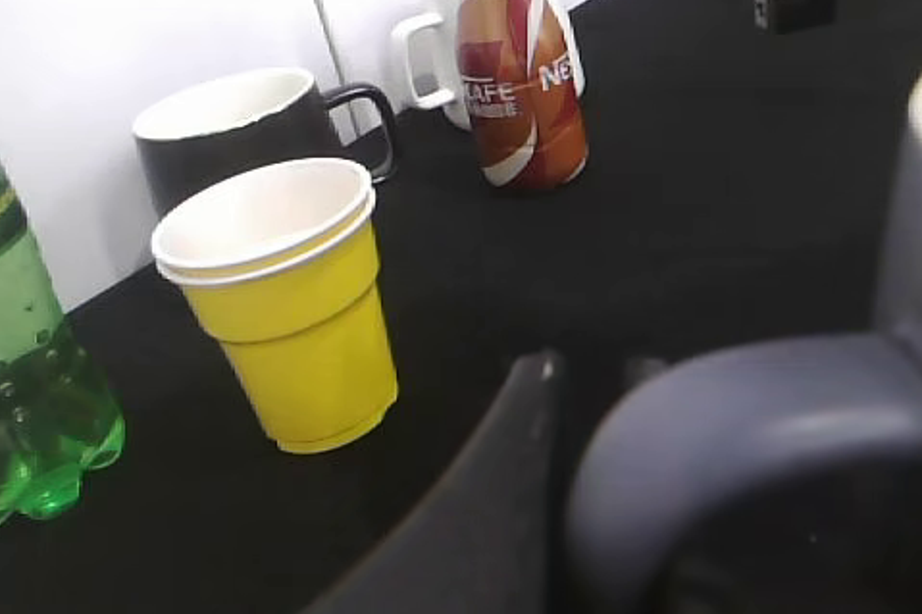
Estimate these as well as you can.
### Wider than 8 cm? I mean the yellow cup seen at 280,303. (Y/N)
N

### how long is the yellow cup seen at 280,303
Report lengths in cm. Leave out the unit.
10.1

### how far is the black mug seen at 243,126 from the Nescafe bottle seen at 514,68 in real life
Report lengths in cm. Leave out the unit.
12.8

